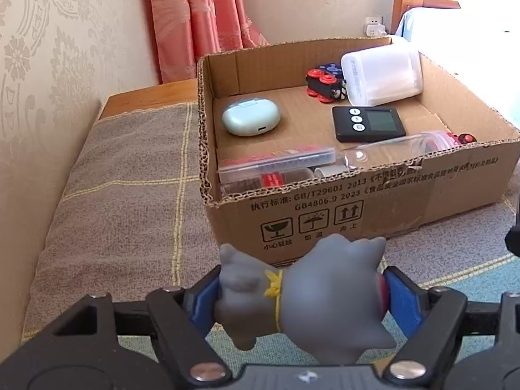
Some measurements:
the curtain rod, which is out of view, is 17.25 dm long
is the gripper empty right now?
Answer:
no, it's holding something
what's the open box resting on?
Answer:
it's sitting on a checked cloth with yellow lines, laid over a wooden surface.
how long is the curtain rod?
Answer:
the curtain rod is 17.25 dm long.
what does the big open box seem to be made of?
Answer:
brown corrugated cardboard
